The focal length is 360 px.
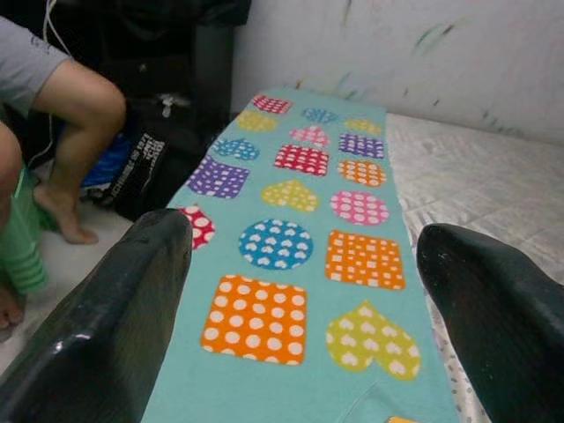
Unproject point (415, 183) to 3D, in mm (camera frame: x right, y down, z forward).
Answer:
(327, -71, 907)

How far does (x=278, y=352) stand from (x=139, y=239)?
1.374 ft

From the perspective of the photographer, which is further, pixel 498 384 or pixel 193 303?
pixel 193 303

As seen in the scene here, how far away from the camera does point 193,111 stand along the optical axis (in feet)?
3.768

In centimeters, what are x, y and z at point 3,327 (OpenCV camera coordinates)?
(-67.6, 27.6, 85.6)

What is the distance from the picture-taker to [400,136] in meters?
1.174

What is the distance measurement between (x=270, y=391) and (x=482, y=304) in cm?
39.3

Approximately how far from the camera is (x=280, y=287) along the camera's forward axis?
1.815 ft

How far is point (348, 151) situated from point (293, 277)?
53.4 centimetres

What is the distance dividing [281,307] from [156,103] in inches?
34.98

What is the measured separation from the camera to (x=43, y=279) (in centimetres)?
96.2

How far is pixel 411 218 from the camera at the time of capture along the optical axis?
77.1cm

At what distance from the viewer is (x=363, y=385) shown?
1.425ft

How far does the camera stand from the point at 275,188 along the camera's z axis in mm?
795

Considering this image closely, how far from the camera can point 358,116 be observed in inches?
49.09

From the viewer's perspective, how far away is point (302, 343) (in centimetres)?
47.5

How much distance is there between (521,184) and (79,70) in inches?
46.32

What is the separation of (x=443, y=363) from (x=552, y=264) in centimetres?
39.4

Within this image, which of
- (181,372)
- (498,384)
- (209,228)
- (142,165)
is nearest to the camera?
(498,384)

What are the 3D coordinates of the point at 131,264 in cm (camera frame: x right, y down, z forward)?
(-2.9, 1.0, 6.7)

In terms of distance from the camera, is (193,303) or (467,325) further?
(193,303)

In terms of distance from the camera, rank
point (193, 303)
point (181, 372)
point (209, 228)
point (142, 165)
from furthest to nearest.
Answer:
point (142, 165)
point (209, 228)
point (193, 303)
point (181, 372)

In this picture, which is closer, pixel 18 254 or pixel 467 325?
pixel 467 325
